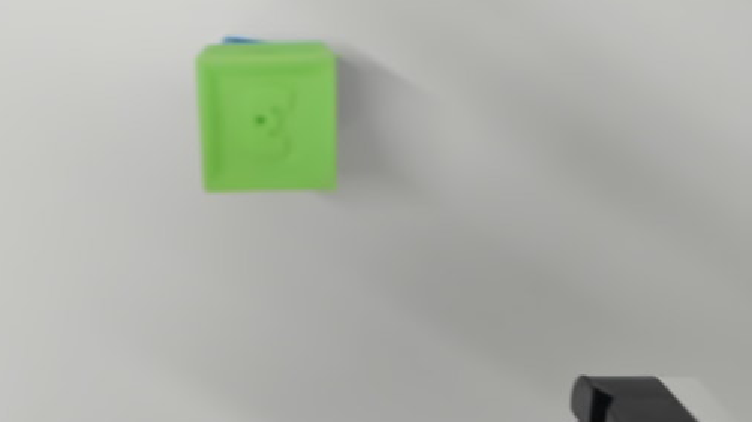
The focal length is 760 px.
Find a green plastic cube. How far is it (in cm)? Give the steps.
Location: (267, 93)
Endpoints: (201, 117), (336, 115)
Size in the image = sqrt((336 - 201)^2 + (117 - 115)^2) = 135 px
Real size: about 5.4 cm
Depth = focal length * real size / size in the image = 760 * 5.4 / 135 = 30.4 cm
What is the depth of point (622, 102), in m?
0.40
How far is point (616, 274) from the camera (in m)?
0.43
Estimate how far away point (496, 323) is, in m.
0.44
